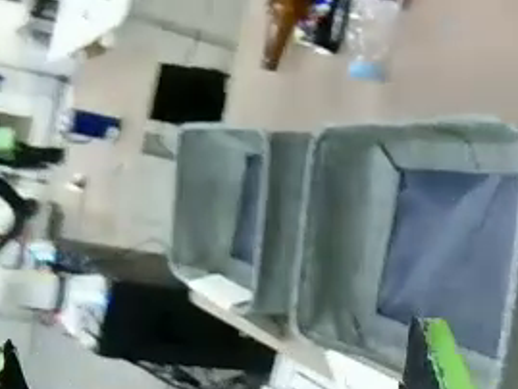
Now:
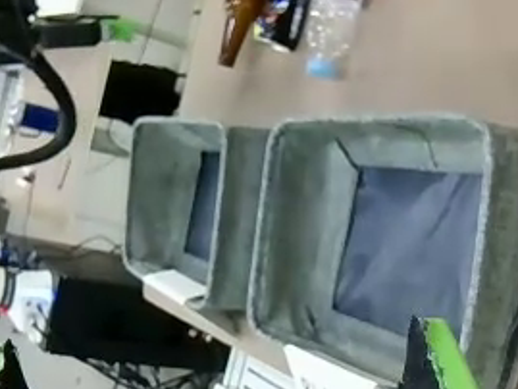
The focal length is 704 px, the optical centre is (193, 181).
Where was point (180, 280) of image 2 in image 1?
[225, 284]
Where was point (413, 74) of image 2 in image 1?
[452, 75]
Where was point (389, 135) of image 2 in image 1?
[430, 138]
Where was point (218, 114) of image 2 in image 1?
[261, 119]
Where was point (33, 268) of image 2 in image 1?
[85, 272]
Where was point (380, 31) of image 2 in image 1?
[420, 33]
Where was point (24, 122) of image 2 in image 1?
[75, 128]
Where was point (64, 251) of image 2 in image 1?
[116, 255]
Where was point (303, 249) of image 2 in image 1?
[346, 254]
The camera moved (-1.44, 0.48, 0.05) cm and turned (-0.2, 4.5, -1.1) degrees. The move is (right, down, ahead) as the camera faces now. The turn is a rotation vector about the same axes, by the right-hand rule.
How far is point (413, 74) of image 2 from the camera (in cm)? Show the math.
In image 1: (452, 75)
Lens distortion: too large to triangulate
Depth ≈ 68.8 cm
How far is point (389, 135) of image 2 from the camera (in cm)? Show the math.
In image 1: (430, 138)
Lens distortion: too large to triangulate
Depth ≈ 62.7 cm
